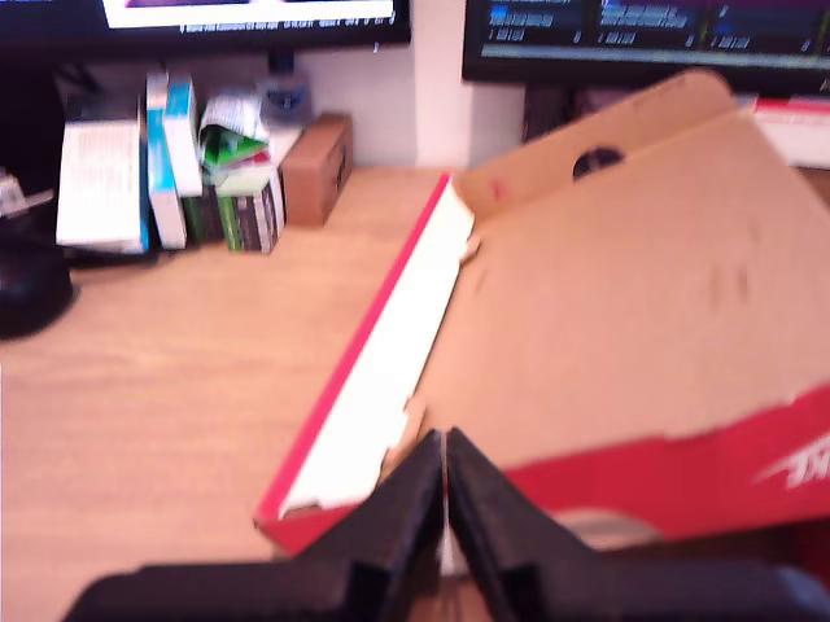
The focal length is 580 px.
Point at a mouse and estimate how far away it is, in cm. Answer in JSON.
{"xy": [35, 281], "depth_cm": 35.4}
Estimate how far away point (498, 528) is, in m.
0.09
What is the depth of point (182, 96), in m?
0.43
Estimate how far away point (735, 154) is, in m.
0.33
